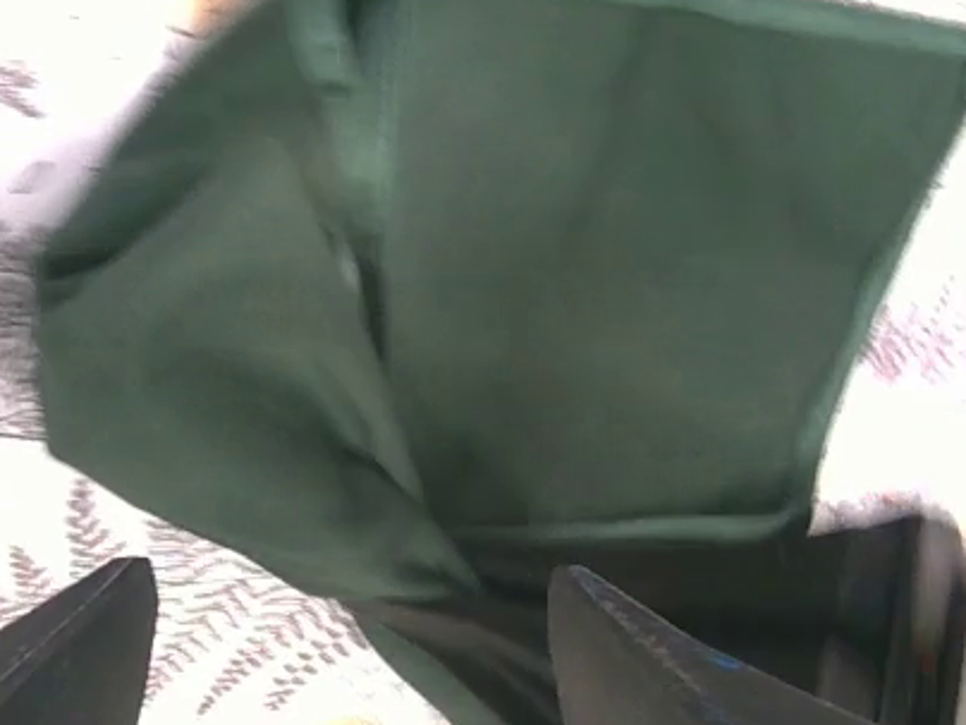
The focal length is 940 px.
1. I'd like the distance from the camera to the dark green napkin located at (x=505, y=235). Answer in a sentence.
The dark green napkin located at (x=505, y=235) sits 22.1 cm from the camera.
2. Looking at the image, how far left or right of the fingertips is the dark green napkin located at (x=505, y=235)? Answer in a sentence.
The left/right displacement of the dark green napkin located at (x=505, y=235) relative to the tool tip is 3.6 cm right.
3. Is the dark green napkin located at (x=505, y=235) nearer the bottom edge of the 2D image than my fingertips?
No.
